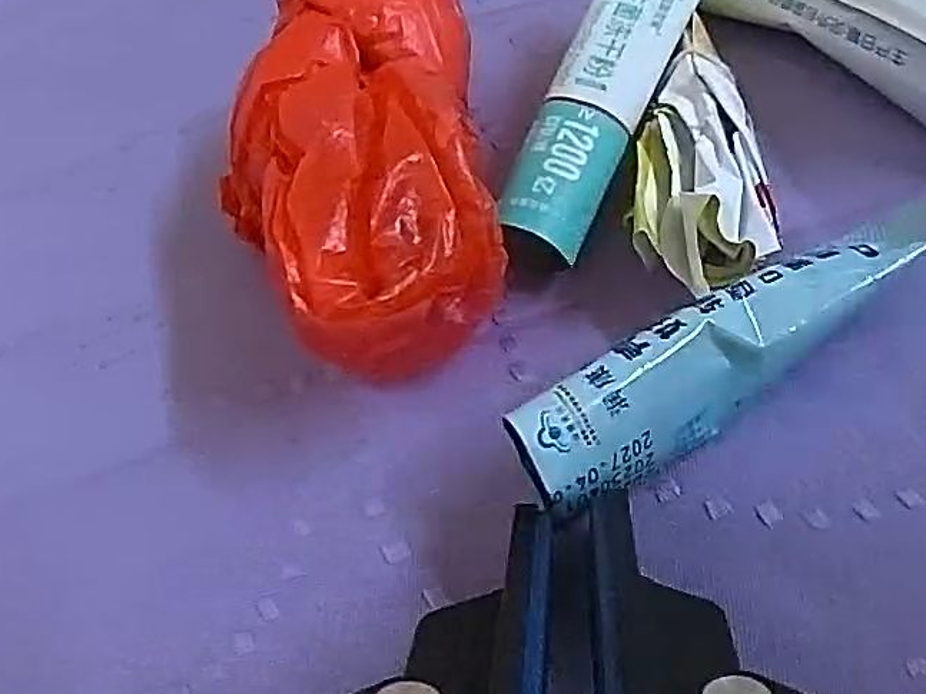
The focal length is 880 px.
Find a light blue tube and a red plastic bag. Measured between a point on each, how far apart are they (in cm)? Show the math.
Light blue tube: pixel (670, 388), depth ~ 12.0 cm
Red plastic bag: pixel (352, 142), depth ~ 12.7 cm
Offset in the image plane ~ 5.9 cm
Depth offset = 12.7 - 12.0 = 0.7 cm
Total distance = sqrt(offset in the image plane**2 + depth offset**2) = sqrt(5.9**2 + 0.7**2) = 5.9 cm
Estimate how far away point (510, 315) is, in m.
0.151
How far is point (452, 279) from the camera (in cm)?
12.3
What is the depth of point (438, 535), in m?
0.126
